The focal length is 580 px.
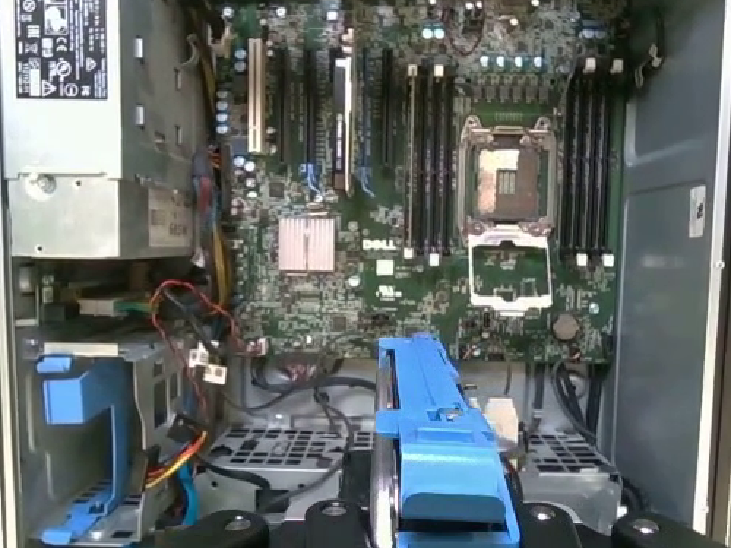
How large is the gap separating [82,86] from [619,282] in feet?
1.32

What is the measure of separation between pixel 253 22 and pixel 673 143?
324 mm

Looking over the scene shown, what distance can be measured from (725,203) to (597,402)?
0.22 metres

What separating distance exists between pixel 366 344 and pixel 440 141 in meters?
0.17

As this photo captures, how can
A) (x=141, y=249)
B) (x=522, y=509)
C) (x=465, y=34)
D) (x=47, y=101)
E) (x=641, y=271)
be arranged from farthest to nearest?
(x=465, y=34), (x=641, y=271), (x=141, y=249), (x=47, y=101), (x=522, y=509)

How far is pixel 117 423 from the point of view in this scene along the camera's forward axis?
38.1 cm

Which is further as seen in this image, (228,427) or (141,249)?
(228,427)

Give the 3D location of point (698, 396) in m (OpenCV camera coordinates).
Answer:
(0.192, 0.071, 0.325)

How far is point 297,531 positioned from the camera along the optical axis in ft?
0.37

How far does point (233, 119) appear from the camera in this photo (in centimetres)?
46.6

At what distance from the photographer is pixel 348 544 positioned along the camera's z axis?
0.320 feet

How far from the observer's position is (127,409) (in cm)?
39.1

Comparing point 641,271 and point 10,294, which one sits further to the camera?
point 641,271

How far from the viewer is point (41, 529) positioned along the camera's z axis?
34.7 centimetres

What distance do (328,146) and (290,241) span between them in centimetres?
8.2

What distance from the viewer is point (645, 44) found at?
1.407ft

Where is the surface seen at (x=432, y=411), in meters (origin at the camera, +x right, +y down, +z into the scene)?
(0.015, 0.030, 0.125)

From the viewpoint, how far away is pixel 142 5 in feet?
1.15

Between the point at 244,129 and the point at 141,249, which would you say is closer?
the point at 141,249

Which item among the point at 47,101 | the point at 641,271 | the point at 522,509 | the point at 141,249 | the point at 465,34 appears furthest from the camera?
the point at 465,34

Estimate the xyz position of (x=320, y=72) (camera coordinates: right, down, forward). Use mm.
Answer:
(-35, -159, 464)

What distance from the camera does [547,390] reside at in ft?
1.60

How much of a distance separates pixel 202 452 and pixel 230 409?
71 mm
